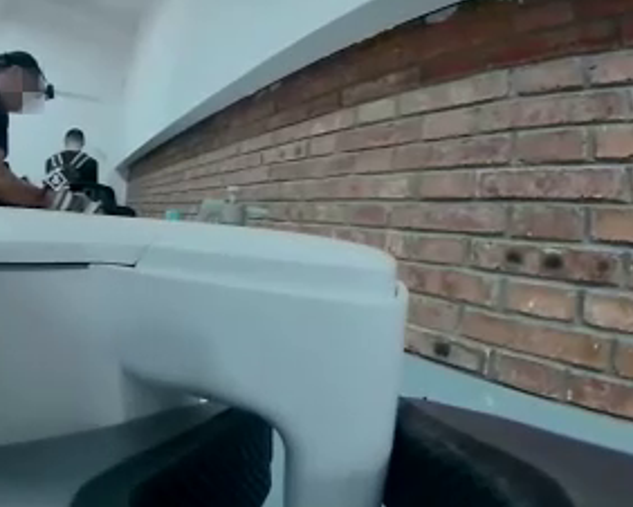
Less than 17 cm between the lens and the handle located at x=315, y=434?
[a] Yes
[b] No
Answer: a
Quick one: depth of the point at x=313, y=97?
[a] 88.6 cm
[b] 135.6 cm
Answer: a
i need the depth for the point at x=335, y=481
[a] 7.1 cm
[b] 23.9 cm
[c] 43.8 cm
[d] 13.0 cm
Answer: a
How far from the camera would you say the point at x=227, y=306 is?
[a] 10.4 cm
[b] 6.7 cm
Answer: b
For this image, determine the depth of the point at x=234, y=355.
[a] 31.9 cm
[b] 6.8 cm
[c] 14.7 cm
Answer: b
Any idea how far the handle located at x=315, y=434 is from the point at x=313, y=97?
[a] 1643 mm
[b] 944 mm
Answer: b
